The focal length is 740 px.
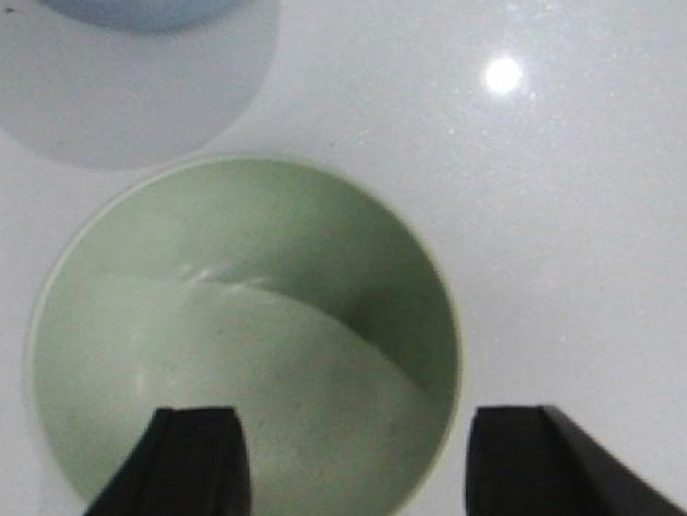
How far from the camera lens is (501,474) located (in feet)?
0.314

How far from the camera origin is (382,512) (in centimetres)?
21.8

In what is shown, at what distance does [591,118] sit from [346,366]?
15.0 centimetres

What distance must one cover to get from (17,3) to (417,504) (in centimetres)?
27.3

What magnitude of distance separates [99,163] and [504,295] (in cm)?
17.6

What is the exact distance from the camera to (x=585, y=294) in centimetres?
29.5

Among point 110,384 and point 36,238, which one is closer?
point 110,384

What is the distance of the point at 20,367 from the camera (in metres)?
0.288

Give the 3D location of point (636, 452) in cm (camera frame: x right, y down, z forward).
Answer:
(11.0, 7.2, 27.9)

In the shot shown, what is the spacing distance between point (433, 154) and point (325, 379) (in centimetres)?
10.7

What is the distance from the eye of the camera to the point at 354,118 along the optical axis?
1.039 feet

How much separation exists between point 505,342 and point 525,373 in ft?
0.046

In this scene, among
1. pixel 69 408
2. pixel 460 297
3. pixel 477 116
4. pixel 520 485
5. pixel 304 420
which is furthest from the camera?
pixel 477 116

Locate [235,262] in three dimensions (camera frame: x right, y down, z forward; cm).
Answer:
(-4.0, 0.2, 27.6)

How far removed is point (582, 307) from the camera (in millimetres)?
294

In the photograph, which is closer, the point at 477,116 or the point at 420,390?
the point at 420,390

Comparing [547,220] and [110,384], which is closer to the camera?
[110,384]

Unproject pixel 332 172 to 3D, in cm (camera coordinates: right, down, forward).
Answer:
(-0.3, -2.8, 24.0)

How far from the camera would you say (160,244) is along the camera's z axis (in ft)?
0.843

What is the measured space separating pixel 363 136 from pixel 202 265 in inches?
3.60

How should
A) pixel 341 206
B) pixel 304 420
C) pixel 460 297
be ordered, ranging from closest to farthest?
1. pixel 341 206
2. pixel 304 420
3. pixel 460 297

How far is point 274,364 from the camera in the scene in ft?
0.902

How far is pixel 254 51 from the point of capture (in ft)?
1.068
